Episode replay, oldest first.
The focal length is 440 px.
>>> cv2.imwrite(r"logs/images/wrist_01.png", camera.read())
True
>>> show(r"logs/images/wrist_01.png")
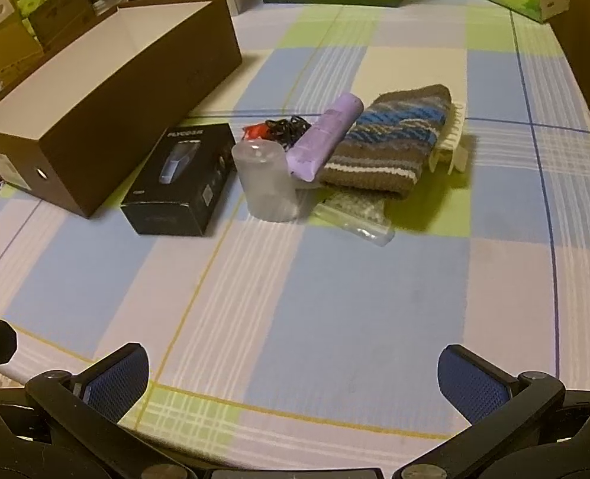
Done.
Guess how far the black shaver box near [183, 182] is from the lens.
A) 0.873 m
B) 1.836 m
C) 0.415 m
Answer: C) 0.415 m
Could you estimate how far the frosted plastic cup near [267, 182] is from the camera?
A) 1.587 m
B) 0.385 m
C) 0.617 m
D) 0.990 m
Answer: B) 0.385 m
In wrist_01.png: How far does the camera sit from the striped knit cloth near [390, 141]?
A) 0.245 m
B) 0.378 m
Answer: B) 0.378 m
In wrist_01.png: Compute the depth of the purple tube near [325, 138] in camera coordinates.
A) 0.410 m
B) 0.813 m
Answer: A) 0.410 m
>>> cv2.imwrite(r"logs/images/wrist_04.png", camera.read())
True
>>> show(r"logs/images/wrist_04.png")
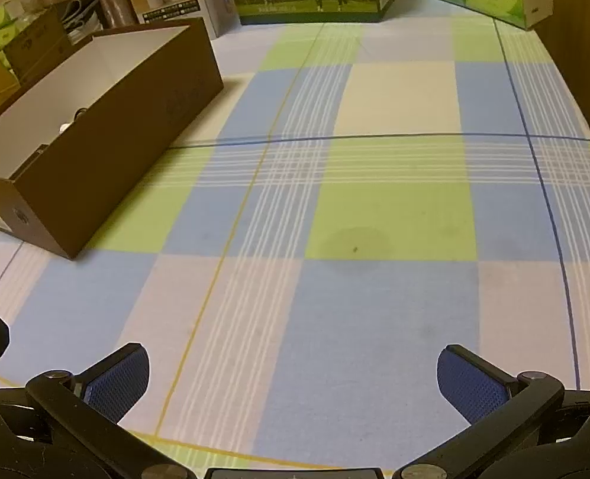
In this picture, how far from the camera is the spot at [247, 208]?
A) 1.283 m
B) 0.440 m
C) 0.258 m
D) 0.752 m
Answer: B) 0.440 m
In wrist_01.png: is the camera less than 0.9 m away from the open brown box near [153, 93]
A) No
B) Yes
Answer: B) Yes
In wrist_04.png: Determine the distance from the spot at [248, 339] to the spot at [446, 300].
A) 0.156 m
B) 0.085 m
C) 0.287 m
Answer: A) 0.156 m
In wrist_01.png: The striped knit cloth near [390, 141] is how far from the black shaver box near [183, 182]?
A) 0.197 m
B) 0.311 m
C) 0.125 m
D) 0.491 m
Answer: A) 0.197 m
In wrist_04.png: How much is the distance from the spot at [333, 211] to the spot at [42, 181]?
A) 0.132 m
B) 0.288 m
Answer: B) 0.288 m
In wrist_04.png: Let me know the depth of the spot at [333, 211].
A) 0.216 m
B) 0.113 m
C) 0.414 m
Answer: C) 0.414 m
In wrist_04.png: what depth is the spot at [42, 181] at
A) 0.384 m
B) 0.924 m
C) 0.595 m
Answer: A) 0.384 m
